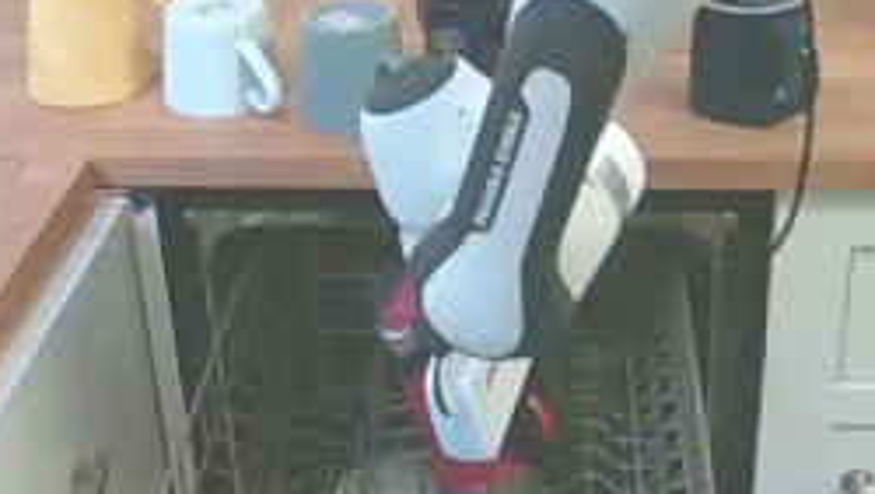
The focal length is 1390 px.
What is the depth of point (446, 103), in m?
0.868
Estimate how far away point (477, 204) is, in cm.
78.5
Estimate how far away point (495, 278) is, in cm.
78.6
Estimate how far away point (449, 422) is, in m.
0.922
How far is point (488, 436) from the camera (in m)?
0.930
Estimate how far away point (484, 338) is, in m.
0.937
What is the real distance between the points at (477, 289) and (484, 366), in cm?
16.5
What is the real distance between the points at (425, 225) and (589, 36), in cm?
23.9
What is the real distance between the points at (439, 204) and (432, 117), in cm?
6.2
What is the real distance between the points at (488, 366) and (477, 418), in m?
0.041
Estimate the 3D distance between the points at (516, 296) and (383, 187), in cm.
14.7
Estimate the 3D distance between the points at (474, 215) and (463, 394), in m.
0.177
